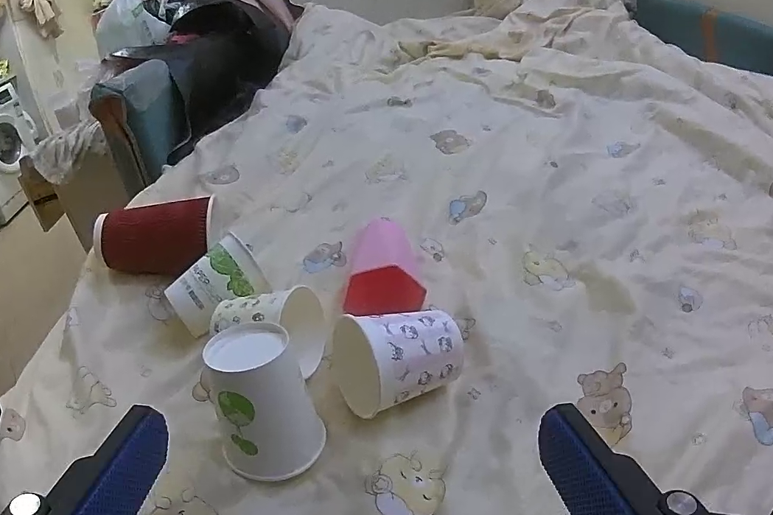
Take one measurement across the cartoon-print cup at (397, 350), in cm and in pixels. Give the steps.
Physical span: about 5.6 cm
Edges: (395, 314), (400, 402)
Span in pixels = sqrt((400 - 395)^2 + (402 - 314)^2) = 88 px
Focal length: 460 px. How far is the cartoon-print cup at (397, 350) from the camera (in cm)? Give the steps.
Depth = focal length * physical span / span in pixels = 460 * 5.6 / 88 = 29.3 cm
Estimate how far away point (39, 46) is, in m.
2.252
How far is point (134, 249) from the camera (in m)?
0.415
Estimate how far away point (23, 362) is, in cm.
115.4
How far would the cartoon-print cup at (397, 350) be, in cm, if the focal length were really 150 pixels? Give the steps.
Depth = focal length * physical span / span in pixels = 150 * 5.6 / 88 = 9.5 cm
